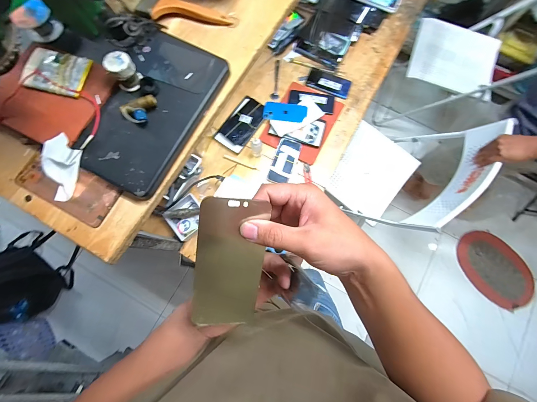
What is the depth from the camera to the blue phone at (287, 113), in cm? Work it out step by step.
Opposite edges: (263, 110), (306, 114)
Actual span across the line of sight ≈ 14.7 cm
Span in the image = √((306 − 263)² + (114 − 110)²) = 43 px
Focal length ≈ 250 px
Depth = focal length × actual span ÷ span in the image = 250 × 14.7 ÷ 43 = 85.5 cm
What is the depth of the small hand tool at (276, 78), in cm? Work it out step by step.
Opposite edges: (275, 60), (274, 100)
Actual span across the line of sight ≈ 14.1 cm
Span in the image = √((275 − 274)² + (100 − 60)²) = 40 px
Depth = focal length × actual span ÷ span in the image = 250 × 14.1 ÷ 40 = 88.1 cm
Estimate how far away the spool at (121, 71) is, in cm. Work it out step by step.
Opposite edges: (108, 52), (139, 88)
Actual span across the line of sight ≈ 7.1 cm
Span in the image = √((139 − 108)² + (88 − 52)²) = 48 px
Depth = focal length × actual span ÷ span in the image = 250 × 7.1 ÷ 48 = 37.0 cm
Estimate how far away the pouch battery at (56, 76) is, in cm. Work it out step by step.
Opposite edges: (24, 65), (86, 80)
Actual span across the line of sight ≈ 9.7 cm
Span in the image = √((86 − 24)² + (80 − 65)²) = 64 px
Depth = focal length × actual span ÷ span in the image = 250 × 9.7 ÷ 64 = 37.9 cm
